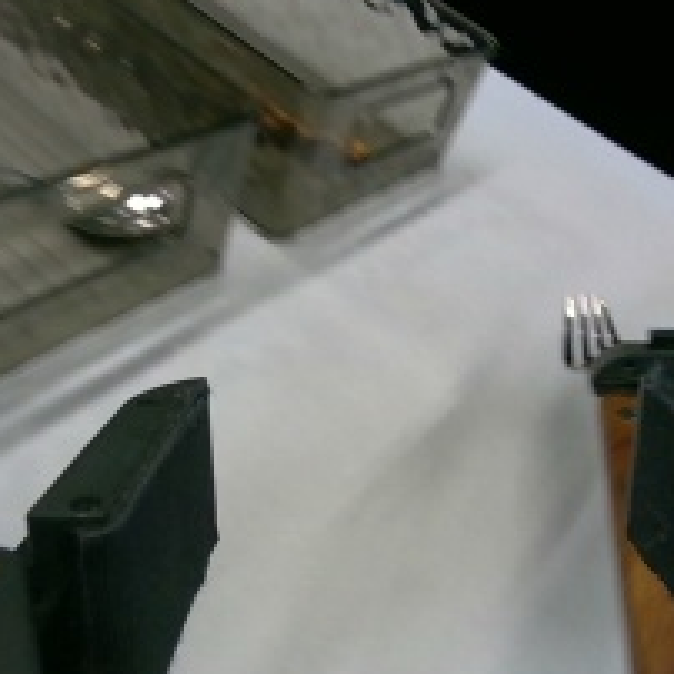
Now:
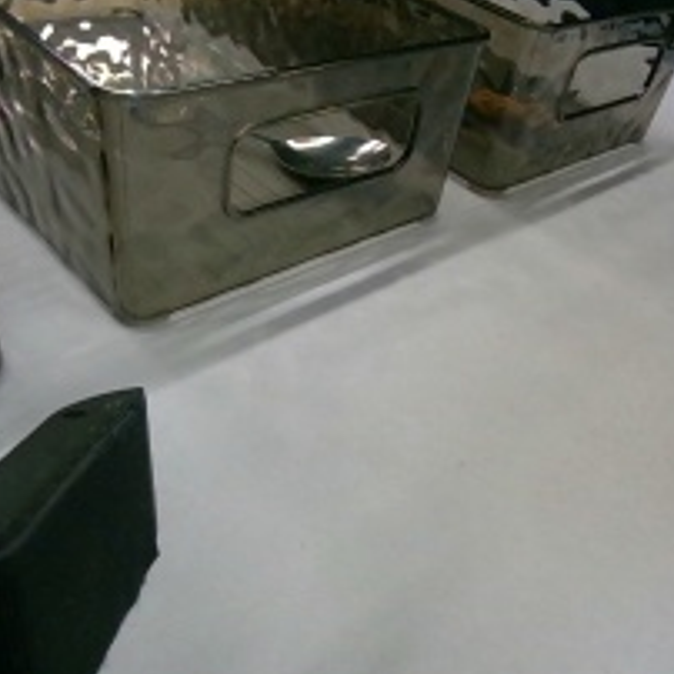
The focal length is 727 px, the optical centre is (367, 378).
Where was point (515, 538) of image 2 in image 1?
[265, 645]
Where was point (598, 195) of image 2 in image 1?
[389, 235]
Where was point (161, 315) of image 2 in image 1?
out of view
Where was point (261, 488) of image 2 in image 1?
hidden
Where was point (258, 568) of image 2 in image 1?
out of view
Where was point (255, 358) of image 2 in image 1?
[15, 462]
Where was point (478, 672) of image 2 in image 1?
out of view
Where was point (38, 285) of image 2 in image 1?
out of view
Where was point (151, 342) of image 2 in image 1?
out of view
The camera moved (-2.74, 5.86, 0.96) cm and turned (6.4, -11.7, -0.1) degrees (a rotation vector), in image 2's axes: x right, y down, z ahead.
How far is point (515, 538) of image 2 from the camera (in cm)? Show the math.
Same point in image 1: (265, 645)
Lens distortion: small
Corrected for the turn = (265, 645) rotated by (-6.4, 11.7, 0.1) degrees = (412, 739)
Disparity in y = 739 - 538 = 201 px
Pixels from centre = 739 - 378 = 361 px
Depth = (focal length * move down - pixels from centre * move ahead) / disparity = (727 * 5.86 - 361 * 0.96) / 201 = (4260.22 - 346.56) / 201 = 3913.66 / 201 = 19.5 cm
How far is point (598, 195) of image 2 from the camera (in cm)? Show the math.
Same point in image 1: (389, 235)
Lens distortion: small
Corrected for the turn = (389, 235) rotated by (-6.4, 11.7, 0.1) degrees = (539, 316)
Disparity in y = 316 - 195 = 121 px
Pixels from centre = 316 - 378 = -62 px
Depth = (focal length * move down - pixels from centre * move ahead) / disparity = (727 * 5.86 - (-62) * 0.96) / 121 = (4260.22 - (-59.52)) / 121 = 4319.74 / 121 = 35.7 cm
